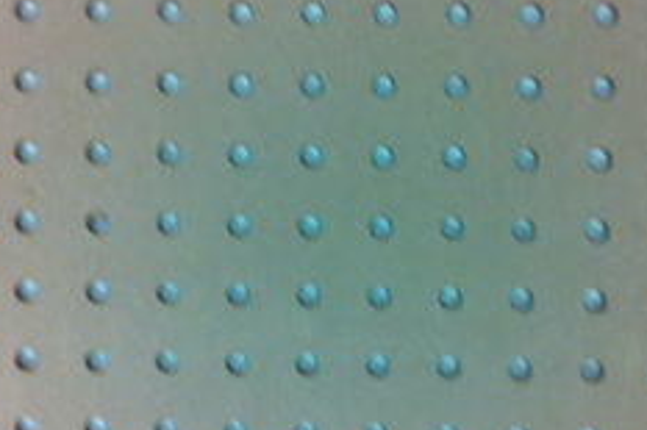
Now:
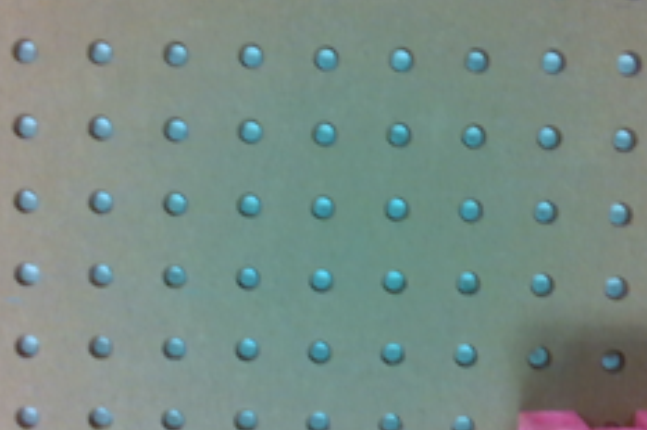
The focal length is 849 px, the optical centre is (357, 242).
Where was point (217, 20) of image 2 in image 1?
[421, 268]
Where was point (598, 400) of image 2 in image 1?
out of view
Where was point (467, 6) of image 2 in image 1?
out of view
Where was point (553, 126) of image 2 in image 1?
out of view
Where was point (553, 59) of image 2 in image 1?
out of view
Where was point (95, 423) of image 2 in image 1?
on the gripper
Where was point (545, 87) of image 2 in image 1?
out of view
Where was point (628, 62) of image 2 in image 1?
out of view
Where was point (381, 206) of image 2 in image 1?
out of view
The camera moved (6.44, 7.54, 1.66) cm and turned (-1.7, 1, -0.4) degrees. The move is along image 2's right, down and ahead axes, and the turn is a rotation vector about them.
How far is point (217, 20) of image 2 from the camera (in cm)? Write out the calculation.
Match in image 1: (421, 268)
Lens distortion: small
Corrected for the turn = (421, 268) rotated by (1.7, -1, 0.4) degrees = (406, 243)
Shift in y = 243 - 20 = 223 px
Pixels from centre = 243 - 242 = 1 px
Depth = (focal length * move down - pixels from centre * move ahead) / shift = (849 * 7.54 - 1 * 1.66) / 223 = (6401.46 - 1.66) / 223 = 6399.8 / 223 = 28.7 cm
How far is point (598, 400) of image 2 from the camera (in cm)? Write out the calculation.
Match in image 1: out of view, so can't triangulate
Estimated depth ≈ 29.7 cm
